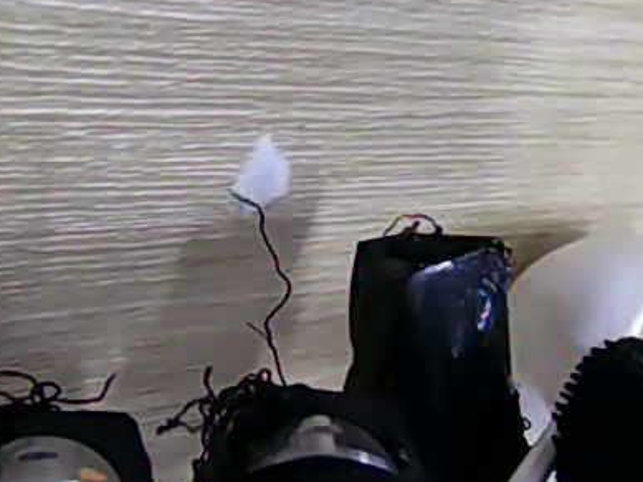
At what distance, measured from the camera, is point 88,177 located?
0.11 m

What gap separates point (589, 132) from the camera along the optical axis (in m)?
0.16

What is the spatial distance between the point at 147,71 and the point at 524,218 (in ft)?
0.26

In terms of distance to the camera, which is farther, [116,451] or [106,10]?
[106,10]

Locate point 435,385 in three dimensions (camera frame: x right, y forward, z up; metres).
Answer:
(0.013, 0.103, -0.017)

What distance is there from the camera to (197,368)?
137 millimetres

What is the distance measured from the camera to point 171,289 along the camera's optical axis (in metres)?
0.13

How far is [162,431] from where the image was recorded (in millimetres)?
140

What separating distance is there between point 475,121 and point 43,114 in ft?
0.22

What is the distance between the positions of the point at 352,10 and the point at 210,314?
0.05 m

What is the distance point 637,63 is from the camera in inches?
6.14

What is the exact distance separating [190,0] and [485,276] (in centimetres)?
4.6

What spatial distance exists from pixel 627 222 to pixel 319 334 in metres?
0.07

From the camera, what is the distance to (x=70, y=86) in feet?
0.33

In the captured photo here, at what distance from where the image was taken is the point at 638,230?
7.38 inches

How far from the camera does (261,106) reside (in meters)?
0.12

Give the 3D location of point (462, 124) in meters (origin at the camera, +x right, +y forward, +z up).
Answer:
(0.021, 0.141, 0.017)

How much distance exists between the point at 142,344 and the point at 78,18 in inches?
1.93

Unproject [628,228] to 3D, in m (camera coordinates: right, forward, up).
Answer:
(0.061, 0.185, 0.002)
